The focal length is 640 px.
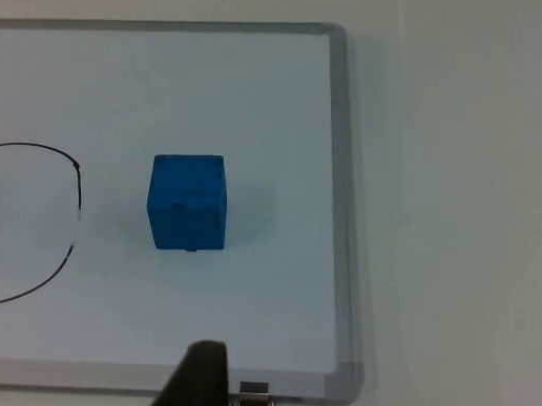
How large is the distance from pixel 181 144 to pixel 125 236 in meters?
0.103

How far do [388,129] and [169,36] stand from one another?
0.240m

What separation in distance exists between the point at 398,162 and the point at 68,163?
27.0 cm

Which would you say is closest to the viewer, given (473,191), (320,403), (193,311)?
(320,403)

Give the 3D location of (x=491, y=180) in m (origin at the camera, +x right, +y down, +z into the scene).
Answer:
(0.172, -0.017, 0.510)

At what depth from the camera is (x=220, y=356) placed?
109 millimetres

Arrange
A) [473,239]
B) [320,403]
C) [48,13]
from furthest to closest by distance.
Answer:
[48,13] > [473,239] > [320,403]

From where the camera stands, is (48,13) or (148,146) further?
(48,13)

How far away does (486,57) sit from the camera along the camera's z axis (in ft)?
2.009

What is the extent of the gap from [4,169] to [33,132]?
0.149 feet

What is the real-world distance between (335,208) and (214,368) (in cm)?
39.0

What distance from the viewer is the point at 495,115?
1.834ft

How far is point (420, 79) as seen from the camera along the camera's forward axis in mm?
593

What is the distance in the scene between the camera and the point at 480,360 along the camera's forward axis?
410 mm

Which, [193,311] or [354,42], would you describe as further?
[354,42]

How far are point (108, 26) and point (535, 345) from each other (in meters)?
0.486

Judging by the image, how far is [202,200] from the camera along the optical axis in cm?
42.2

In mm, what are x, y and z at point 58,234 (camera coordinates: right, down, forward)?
(-159, 24, 475)

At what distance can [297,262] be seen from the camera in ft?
1.490

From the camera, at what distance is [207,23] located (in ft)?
2.127

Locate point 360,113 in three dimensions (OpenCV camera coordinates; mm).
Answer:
(78, -78, 564)

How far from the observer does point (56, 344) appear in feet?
1.361

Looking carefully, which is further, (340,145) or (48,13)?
(48,13)
